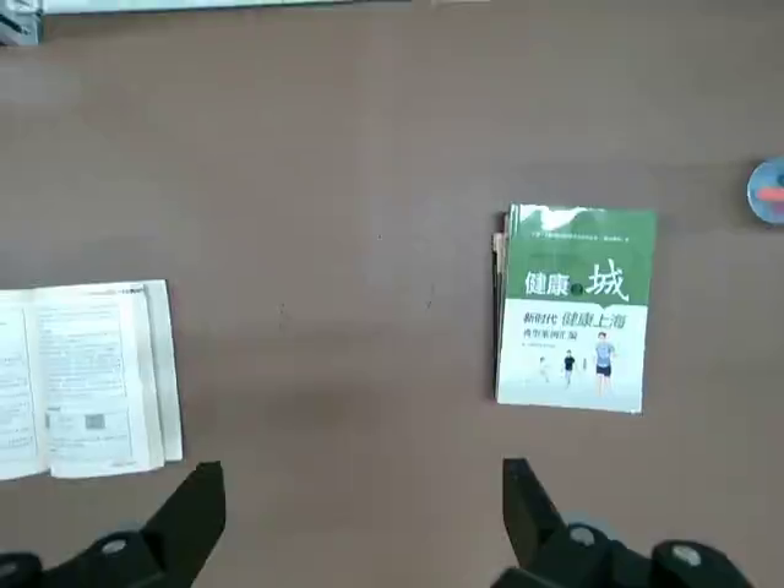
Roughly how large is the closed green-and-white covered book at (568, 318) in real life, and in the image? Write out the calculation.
True size ~ 24.2 cm
Edges: (562, 407), (577, 205)
Apparent size = sqrt((577 - 562)**2 + (407 - 205)**2) = 203 px
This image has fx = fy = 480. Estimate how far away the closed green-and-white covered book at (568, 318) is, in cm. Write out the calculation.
Distance = focal length * true size / apparent size = 480 * 24.2 / 203 = 57.2 cm
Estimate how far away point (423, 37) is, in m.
0.59
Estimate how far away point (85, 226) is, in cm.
61.2
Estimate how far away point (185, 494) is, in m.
0.12
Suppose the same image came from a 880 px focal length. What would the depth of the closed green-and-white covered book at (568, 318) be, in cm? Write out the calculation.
Distance = focal length * true size / apparent size = 880 * 24.2 / 203 = 104.9 cm
